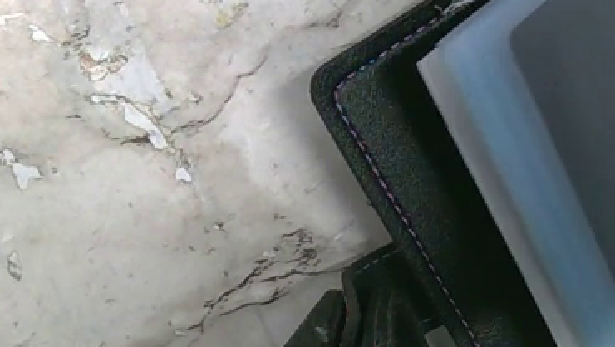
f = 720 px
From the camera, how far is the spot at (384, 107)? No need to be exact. 14 cm
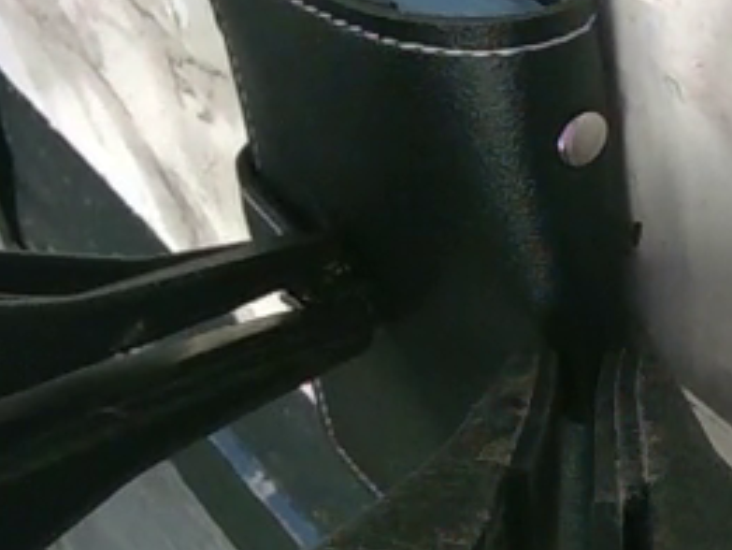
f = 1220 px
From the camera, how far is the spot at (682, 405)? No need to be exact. 12 cm
